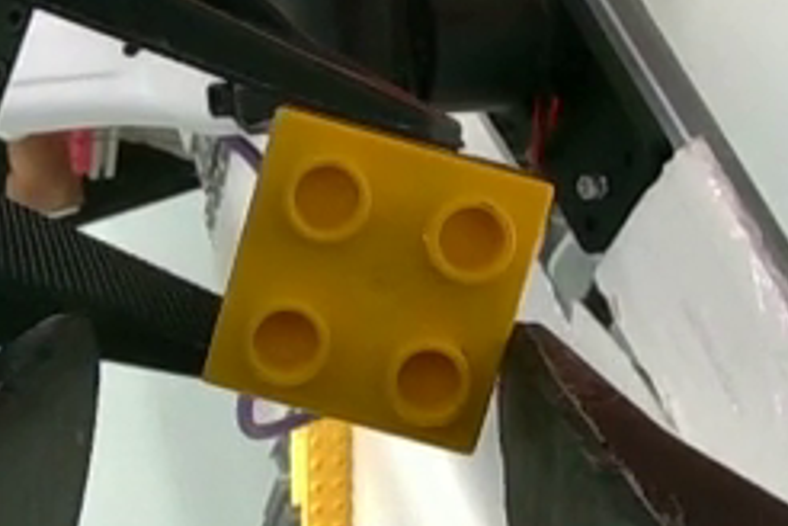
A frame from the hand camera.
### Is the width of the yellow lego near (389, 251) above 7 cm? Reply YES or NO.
NO.

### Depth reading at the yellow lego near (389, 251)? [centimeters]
13.7 cm.

